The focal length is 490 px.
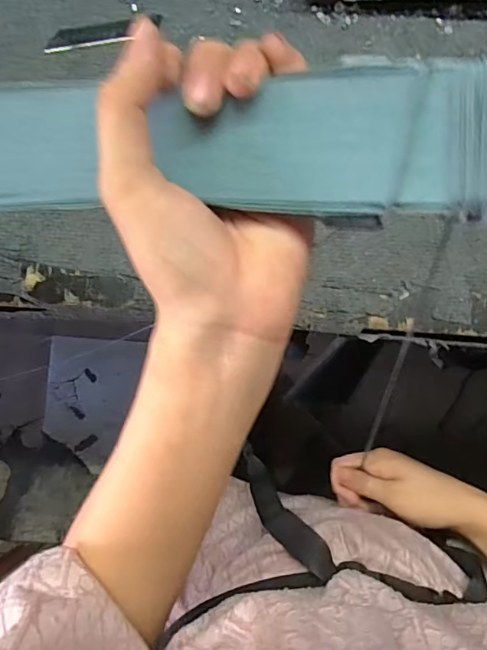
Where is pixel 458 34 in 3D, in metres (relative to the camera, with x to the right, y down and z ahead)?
(0.188, -0.254, 0.430)

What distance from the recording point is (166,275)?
7.02 inches

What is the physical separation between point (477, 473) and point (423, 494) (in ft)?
3.48

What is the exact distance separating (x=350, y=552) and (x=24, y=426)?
1.27m

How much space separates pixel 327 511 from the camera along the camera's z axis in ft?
1.37

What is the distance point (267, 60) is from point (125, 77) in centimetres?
5.0

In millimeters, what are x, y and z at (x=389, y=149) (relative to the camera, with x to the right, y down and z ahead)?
(49, -59, 165)

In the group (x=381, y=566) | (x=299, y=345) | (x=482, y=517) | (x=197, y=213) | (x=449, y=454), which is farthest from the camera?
(x=449, y=454)

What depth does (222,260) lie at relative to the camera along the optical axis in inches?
7.11

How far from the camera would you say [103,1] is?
43.6cm

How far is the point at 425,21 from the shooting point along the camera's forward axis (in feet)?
1.41

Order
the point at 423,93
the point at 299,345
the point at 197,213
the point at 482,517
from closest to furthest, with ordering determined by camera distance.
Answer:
the point at 423,93 < the point at 197,213 < the point at 482,517 < the point at 299,345

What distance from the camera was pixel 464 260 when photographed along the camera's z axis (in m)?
0.42

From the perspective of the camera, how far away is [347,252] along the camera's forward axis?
428mm

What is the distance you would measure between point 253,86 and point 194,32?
31.9 cm

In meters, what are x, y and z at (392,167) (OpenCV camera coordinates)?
(0.050, -0.053, 0.166)

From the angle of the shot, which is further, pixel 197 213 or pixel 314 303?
pixel 314 303

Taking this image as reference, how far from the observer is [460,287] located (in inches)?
16.73

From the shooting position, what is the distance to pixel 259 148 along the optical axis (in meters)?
0.18

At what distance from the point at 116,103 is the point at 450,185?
0.377 ft

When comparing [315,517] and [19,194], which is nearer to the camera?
[19,194]

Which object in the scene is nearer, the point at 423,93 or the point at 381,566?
the point at 423,93

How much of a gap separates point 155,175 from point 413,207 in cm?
9.2
